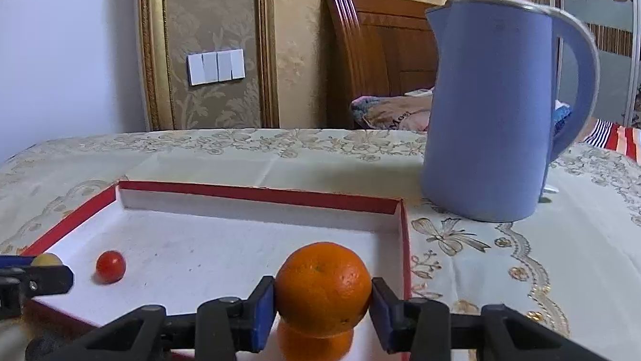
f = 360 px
Prompt: If the blue kettle were shoved straight toward the orange at (322, 286), which way would it slide in the camera's view, left or right?
Response: left

Prompt: Suppose a camera move to centre the red shallow box at (193, 245) is too small. Which side of centre will the red shallow box at (193, 245) still be on, right or left?
Response: left

Prompt: If the blue kettle gets picked up only if it is not closer to the camera than the orange at (322, 286), does the blue kettle get picked up?
Response: yes

Prompt: In an upside-down mirrored copy of this picture, flipped only top to bottom, which half holds the blue kettle: left or right?
Response: right

Prompt: Suppose a life-size photo of the orange at (322, 286) is scaled to the real-world size of the blue kettle. Does it get enlarged?
Response: yes

Prompt: One statement says the red shallow box at (193, 245) is right of the image centre; another says it is left. Which should be accepted, the second or the first?
Response: the second

